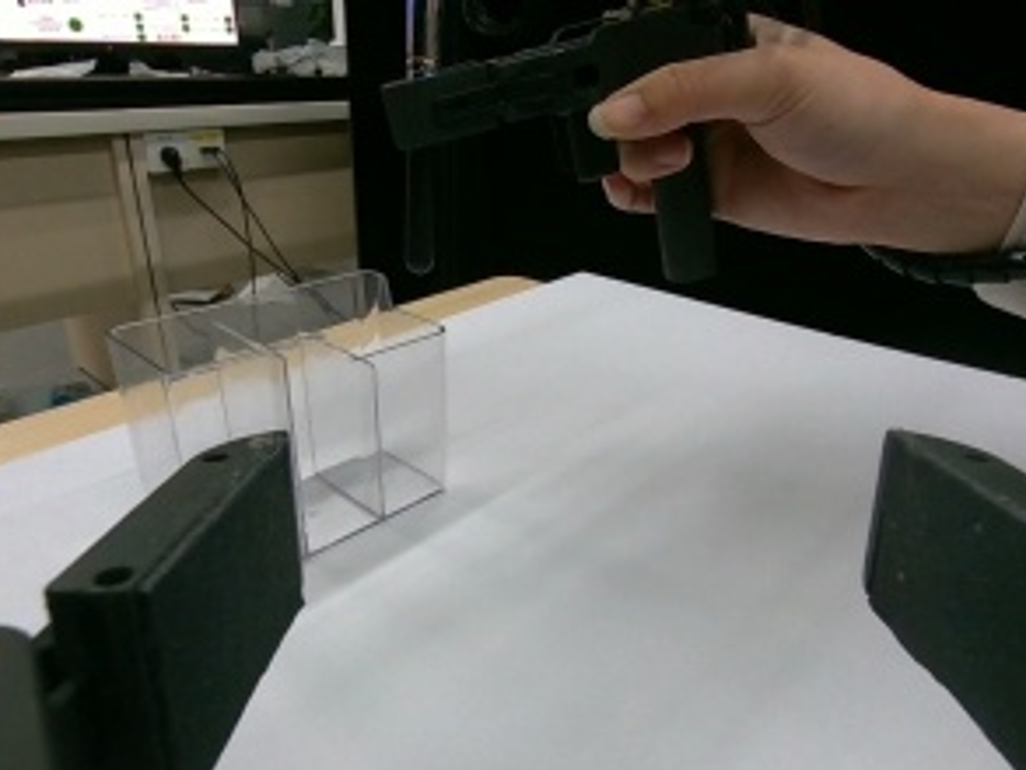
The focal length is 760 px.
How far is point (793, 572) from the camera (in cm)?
33.8
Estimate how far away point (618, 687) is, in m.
0.275
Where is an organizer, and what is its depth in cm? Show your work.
Location: (306, 358)
Opposite edges: (139, 458), (442, 386)
Size in the image = sqrt((442 - 139)^2 + (458 - 386)^2) = 311 px
Real size: about 13.0 cm
Depth = focal length * real size / size in the image = 760 * 13.0 / 311 = 31.8 cm
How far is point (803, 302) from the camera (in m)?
1.087
